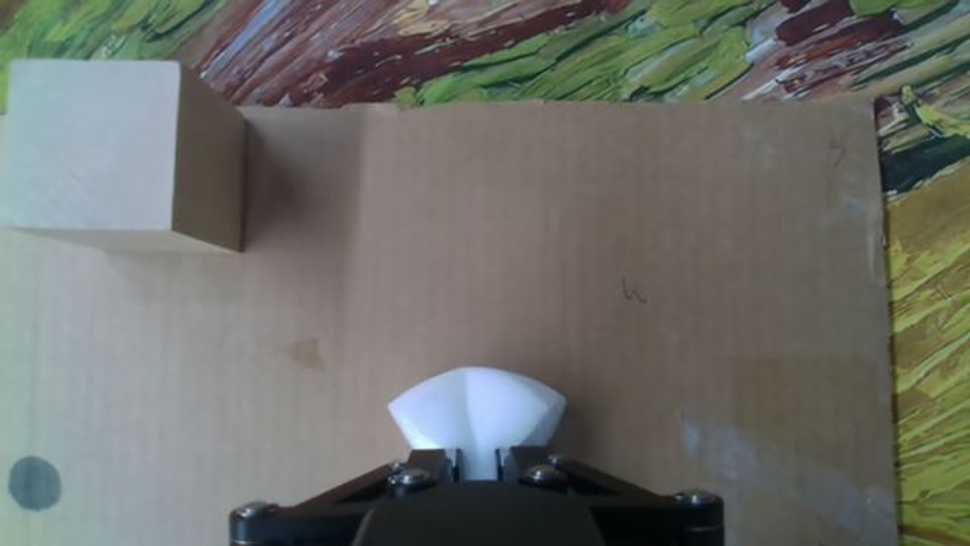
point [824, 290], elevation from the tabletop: 0.0 inches.
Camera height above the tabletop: 11.2 inches.
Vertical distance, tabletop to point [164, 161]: 2.5 inches.
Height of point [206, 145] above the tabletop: 1.5 inches.
